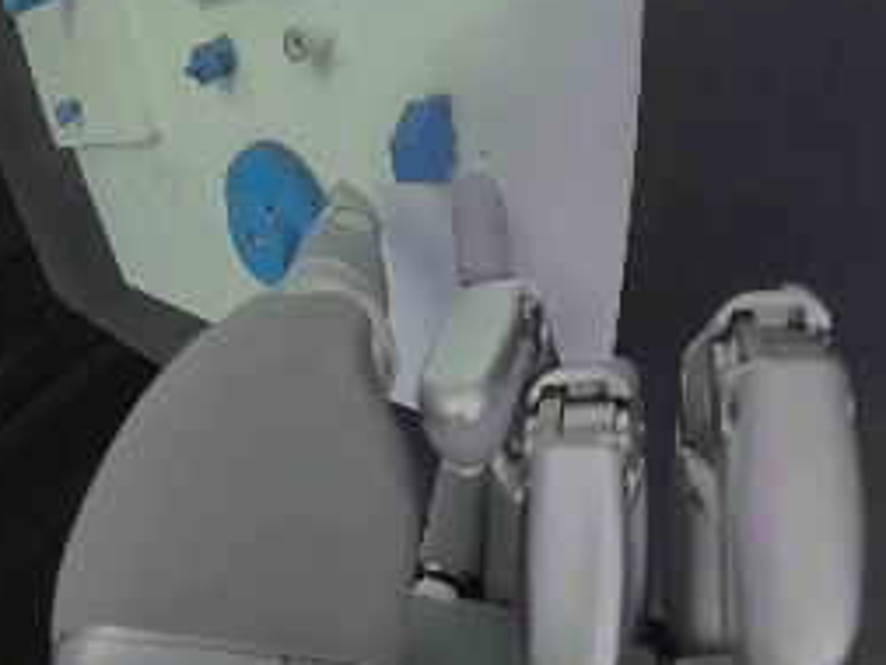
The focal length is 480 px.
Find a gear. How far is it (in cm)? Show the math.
Pixel: (271, 215)
Edges: (238, 252), (294, 155)
Apparent size = sqrt((294 - 238)^2 + (252 - 155)^2) = 112 px
Physical size: about 4.7 cm
Distance from the camera = focal length * physical size / apparent size = 480 * 4.7 / 112 = 20.1 cm
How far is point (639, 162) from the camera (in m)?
0.129
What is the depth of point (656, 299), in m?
0.147
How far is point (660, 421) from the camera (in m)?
0.167
